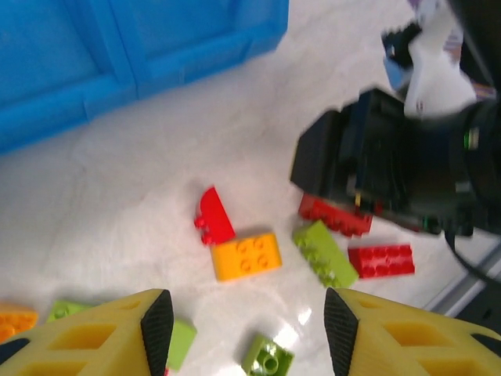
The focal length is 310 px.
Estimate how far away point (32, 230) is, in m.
0.244
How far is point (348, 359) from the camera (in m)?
0.075
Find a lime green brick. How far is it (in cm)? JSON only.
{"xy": [183, 330], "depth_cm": 23.0}
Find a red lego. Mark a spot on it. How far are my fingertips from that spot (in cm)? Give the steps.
Where the fingertips would meet: at (248, 305), depth ~ 9.3 cm
Red lego: at (380, 260), depth ~ 30.3 cm
Forward = object depth - fingertip depth = 30.3 - 9.3 = 21.0 cm
Right of the fingertips ~ 13.2 cm
Down from the fingertips ~ 3.6 cm
Total distance = sqrt(forward**2 + right**2 + down**2) = sqrt(21.0**2 + 13.2**2 + 3.6**2) = 25.1 cm
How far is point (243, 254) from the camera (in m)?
0.266
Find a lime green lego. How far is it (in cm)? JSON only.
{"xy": [334, 270], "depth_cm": 27.5}
